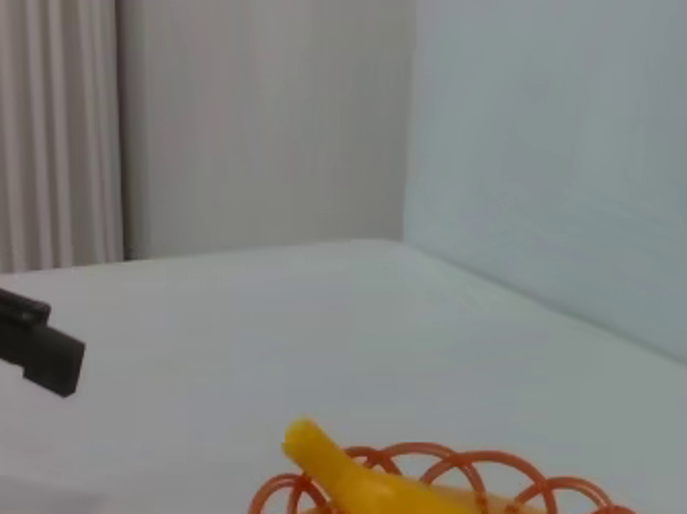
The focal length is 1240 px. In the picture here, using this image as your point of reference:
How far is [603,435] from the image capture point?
59.6 cm

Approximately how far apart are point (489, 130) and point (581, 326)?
0.168 m

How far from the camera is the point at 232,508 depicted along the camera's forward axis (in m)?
0.510

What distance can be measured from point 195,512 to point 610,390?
25.4cm

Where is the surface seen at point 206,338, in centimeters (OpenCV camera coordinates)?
(-7.7, 4.6, 70.7)

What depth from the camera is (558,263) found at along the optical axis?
0.799 metres

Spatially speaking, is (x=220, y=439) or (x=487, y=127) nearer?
(x=220, y=439)

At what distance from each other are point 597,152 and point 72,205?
137.7cm

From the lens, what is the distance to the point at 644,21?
70.6cm

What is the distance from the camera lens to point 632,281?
29.09 inches

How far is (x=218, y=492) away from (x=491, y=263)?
0.389m

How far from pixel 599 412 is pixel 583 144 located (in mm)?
207

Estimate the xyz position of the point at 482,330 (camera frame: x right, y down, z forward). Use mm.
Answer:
(84, 44, 742)

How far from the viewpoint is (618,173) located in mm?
740

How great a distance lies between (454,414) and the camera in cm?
60.9

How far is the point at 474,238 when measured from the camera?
88.6 centimetres

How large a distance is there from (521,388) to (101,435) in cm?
21.6

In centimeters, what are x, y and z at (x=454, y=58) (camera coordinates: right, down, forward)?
(7.9, -14.2, 88.7)

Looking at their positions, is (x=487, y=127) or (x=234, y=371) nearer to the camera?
(x=234, y=371)

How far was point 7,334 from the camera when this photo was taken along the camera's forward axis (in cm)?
43.9
